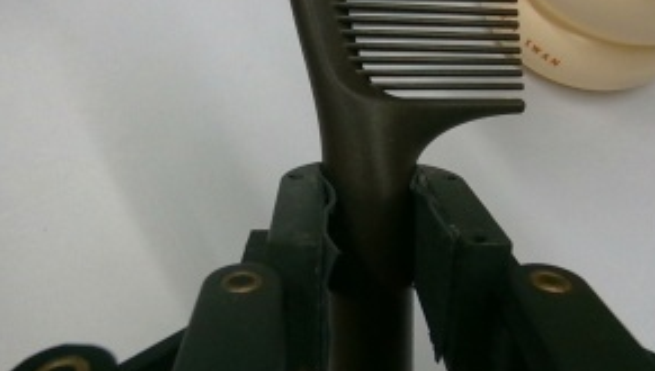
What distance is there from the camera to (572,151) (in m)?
0.221

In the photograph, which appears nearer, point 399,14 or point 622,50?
point 399,14

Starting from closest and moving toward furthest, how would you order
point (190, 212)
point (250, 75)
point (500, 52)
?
point (500, 52)
point (190, 212)
point (250, 75)

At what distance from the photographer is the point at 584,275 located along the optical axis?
198 mm

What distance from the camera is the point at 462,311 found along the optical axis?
0.075 m

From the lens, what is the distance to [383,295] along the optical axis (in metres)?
0.093

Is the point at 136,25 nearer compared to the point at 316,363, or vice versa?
the point at 316,363

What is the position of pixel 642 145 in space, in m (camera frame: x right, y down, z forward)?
(0.146, -0.019, 0.225)

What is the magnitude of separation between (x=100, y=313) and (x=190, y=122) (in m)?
0.085

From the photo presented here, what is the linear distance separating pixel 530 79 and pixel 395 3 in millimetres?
171

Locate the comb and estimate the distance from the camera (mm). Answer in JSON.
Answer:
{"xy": [381, 77], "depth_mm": 89}

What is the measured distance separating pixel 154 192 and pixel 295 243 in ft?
0.461

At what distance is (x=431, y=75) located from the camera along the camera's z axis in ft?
0.292

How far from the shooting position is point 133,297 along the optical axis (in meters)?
0.182

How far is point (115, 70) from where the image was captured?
220 millimetres

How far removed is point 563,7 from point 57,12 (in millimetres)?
227

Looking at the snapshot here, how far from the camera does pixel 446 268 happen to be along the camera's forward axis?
7.6cm

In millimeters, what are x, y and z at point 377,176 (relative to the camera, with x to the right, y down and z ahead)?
(9, -2, 90)
